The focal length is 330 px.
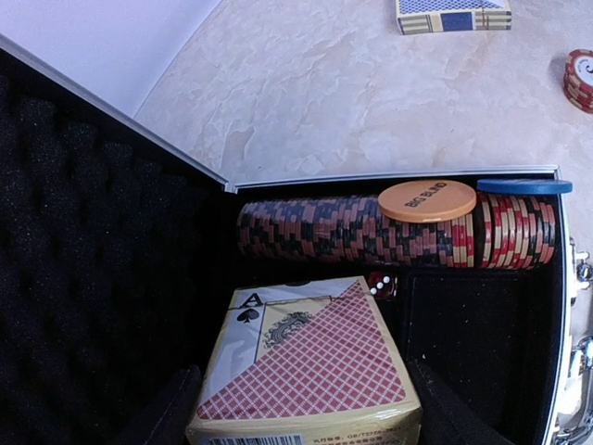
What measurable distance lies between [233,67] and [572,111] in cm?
30.3

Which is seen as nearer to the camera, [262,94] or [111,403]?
[111,403]

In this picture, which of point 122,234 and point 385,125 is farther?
point 385,125

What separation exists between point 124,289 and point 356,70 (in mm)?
222

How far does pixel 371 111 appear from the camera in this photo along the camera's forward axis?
8.83 inches

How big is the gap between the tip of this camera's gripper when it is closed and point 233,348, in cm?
2.5

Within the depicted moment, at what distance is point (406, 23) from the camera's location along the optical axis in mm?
212

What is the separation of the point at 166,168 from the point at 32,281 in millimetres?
101

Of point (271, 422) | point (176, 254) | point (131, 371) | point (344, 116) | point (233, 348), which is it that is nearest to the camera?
point (271, 422)

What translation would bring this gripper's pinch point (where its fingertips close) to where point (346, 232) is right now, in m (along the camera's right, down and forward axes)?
(0.024, -0.046, 0.073)

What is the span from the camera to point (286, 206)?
18.9cm

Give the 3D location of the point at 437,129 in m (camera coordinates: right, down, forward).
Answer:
(0.094, -0.062, 0.199)

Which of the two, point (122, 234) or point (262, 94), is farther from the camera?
point (262, 94)

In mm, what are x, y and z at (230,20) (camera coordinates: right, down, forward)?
(-79, -239, 331)

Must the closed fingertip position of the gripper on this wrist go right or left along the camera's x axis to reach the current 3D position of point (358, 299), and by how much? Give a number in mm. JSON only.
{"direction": "right", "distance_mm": 22}

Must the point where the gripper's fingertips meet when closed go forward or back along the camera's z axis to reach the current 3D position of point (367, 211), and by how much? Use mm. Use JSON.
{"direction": "forward", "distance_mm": 71}

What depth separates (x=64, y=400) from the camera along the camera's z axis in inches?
4.10

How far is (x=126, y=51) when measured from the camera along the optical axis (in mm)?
339

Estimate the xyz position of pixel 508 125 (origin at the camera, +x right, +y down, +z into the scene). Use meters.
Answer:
(0.137, -0.063, 0.176)

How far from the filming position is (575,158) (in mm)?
151

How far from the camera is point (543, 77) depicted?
16.7 centimetres

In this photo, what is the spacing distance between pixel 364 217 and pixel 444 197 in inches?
1.65

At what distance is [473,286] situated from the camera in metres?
0.165

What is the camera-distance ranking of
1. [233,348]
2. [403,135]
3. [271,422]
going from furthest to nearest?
[403,135], [233,348], [271,422]

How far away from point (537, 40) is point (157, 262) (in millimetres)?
305

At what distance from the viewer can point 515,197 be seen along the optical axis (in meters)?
0.135

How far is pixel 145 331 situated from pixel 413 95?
23.1 cm
